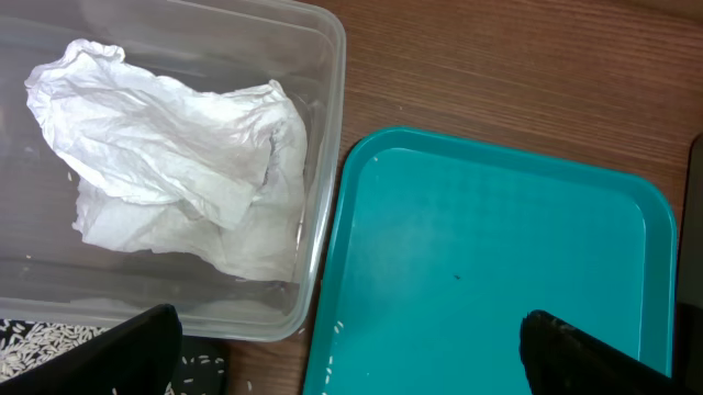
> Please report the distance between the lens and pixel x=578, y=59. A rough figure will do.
~0.35 m
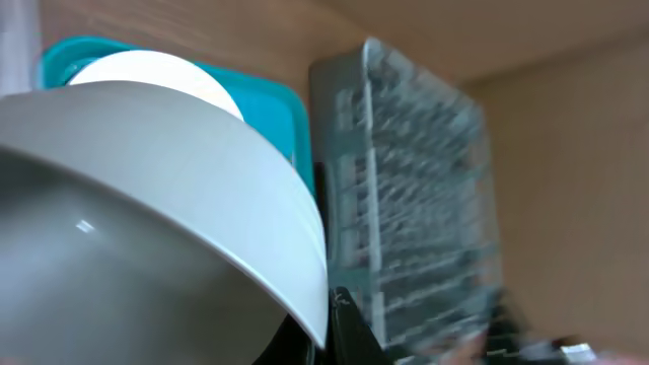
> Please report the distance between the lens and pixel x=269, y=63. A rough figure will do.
~0.47 m
